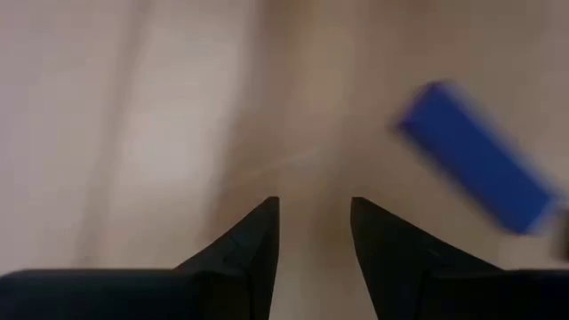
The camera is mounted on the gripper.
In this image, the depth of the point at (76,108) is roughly 0.113 meters.
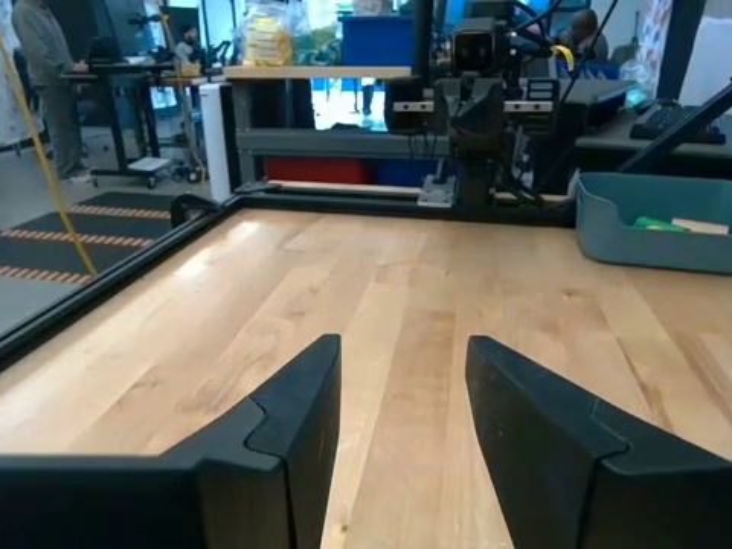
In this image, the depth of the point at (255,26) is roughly 2.300 meters.
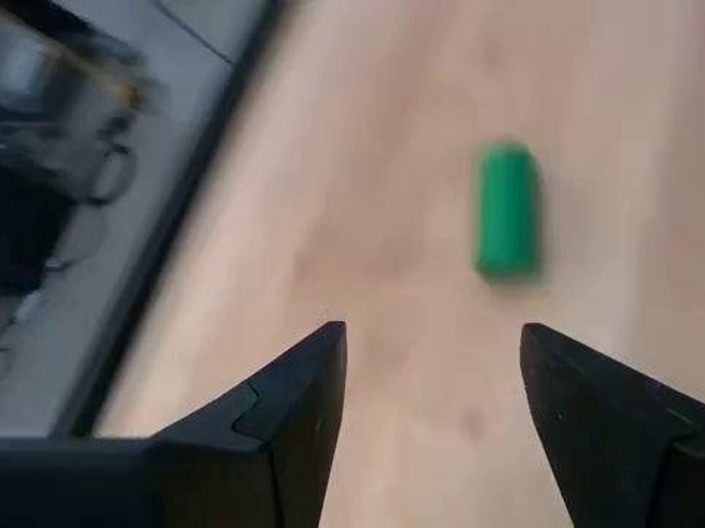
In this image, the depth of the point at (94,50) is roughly 2.817 meters.
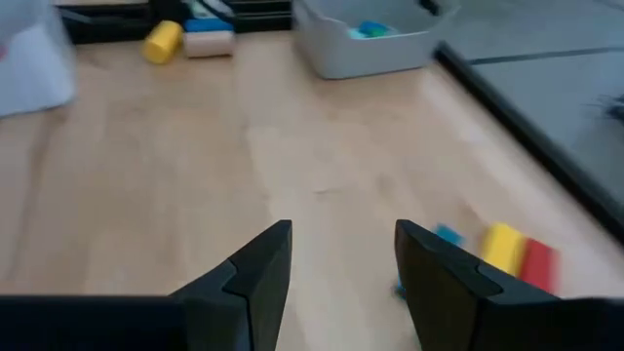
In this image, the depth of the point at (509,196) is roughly 0.316 meters.
